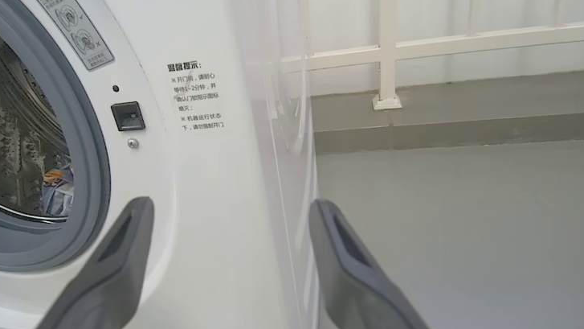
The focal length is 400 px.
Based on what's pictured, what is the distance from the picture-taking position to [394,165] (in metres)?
0.980

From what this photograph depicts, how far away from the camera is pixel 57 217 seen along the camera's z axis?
0.410m

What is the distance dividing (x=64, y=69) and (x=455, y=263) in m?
0.674

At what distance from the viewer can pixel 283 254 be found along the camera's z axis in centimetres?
31.9

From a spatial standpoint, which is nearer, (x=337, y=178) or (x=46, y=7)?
(x=46, y=7)

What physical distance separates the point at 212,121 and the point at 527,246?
677 millimetres

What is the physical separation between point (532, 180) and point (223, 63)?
2.757ft

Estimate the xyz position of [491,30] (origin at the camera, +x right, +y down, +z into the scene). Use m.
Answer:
(0.452, -0.307, 0.971)

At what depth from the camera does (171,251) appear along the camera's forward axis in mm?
309

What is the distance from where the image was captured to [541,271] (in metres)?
0.688

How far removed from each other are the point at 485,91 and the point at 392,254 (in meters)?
0.560

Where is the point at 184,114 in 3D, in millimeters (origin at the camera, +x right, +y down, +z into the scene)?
(-68, -32, 244)

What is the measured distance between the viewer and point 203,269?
1.031ft

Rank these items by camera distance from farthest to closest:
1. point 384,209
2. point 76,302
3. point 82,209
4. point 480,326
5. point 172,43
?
point 384,209, point 480,326, point 82,209, point 172,43, point 76,302

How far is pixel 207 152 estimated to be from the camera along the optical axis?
0.257 metres

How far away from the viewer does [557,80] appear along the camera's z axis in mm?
1070

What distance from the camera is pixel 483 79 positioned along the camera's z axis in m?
1.101

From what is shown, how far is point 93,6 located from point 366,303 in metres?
0.241

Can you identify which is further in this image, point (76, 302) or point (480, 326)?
point (480, 326)

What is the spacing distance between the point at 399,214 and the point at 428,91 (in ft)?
1.387

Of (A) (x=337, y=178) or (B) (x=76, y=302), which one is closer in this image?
(B) (x=76, y=302)

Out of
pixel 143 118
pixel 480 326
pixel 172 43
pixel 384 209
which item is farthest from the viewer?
pixel 384 209

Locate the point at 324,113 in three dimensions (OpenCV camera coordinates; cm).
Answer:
(8.4, -13.3, 106.5)
